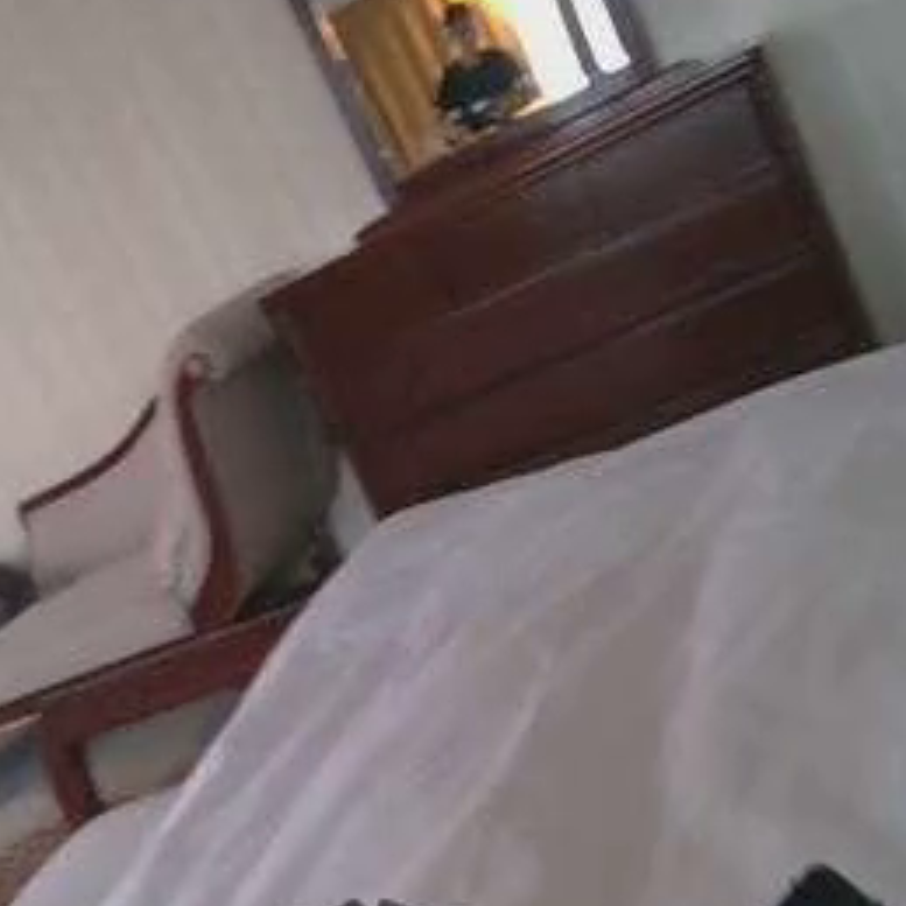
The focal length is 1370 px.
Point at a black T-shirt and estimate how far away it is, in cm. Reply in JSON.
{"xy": [480, 85], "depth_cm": 313.6}
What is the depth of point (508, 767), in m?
0.882
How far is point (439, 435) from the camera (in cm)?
305.2
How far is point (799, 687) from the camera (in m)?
0.803
